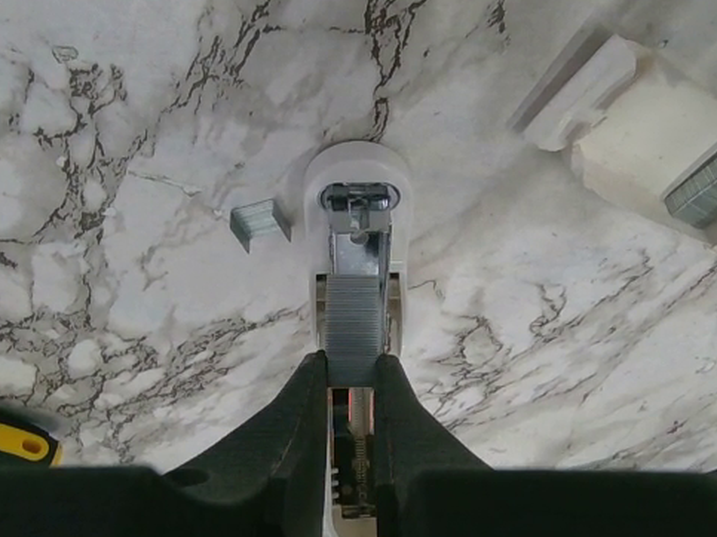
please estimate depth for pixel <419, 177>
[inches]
6 inches

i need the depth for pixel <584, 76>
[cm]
12 centimeters

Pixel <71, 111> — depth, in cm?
13 centimeters

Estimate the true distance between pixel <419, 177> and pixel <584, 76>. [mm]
46 millimeters

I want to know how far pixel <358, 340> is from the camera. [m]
0.14 meters

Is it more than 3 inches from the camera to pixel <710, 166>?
Yes

